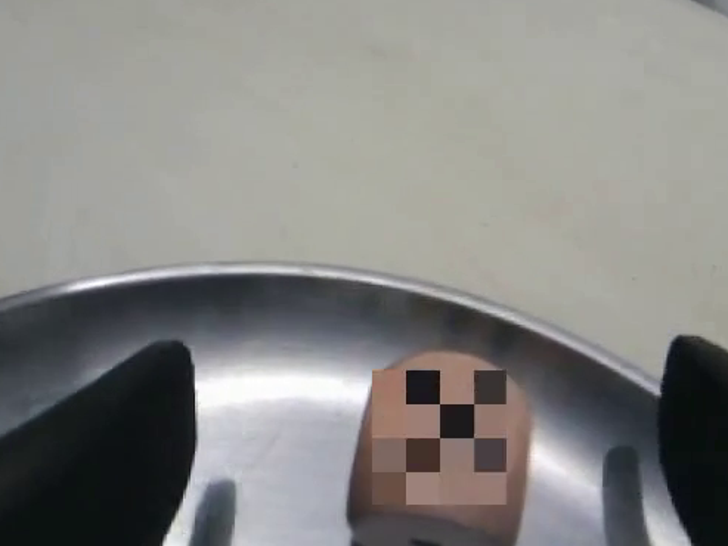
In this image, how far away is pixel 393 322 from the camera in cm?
15.8

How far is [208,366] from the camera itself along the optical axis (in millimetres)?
155

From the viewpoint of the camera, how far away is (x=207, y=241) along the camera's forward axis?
0.18 m

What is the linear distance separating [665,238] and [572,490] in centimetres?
8.5

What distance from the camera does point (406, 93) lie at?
229 mm

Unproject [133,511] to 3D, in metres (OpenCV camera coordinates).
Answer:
(-0.030, 0.031, 0.102)

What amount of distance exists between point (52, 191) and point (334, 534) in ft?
0.38

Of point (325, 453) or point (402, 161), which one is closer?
point (325, 453)

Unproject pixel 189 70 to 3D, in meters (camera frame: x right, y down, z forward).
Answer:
(-0.055, -0.064, 0.229)

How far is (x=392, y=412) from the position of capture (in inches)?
4.95

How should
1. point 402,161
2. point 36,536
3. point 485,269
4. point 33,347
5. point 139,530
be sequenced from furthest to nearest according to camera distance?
point 402,161 → point 485,269 → point 33,347 → point 139,530 → point 36,536

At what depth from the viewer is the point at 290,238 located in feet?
0.61

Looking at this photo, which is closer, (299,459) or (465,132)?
(299,459)

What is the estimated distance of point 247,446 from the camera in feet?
0.49

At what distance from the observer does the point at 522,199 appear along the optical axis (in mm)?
202

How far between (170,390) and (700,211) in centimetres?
16.1

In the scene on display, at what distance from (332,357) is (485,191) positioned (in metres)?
0.07

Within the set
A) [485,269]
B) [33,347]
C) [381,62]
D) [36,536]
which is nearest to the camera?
[36,536]

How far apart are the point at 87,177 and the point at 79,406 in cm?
11.5

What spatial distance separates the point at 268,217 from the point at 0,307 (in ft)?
0.22

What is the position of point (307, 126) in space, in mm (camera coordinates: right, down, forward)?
(-17, -44, 215)

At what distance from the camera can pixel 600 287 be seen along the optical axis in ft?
0.60
